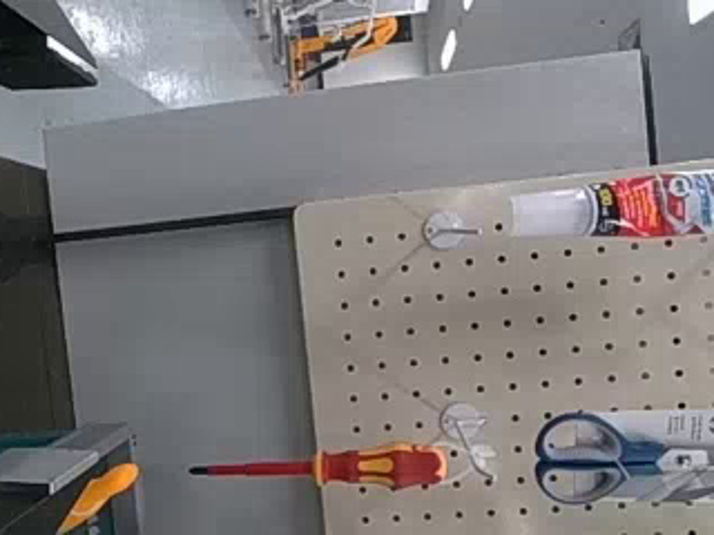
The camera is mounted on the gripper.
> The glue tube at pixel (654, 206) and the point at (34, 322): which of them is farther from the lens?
the point at (34, 322)
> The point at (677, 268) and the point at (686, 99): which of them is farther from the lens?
the point at (686, 99)
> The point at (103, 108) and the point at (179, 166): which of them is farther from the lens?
the point at (103, 108)
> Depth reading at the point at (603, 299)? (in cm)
43.7cm
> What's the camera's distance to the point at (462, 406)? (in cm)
44.3cm
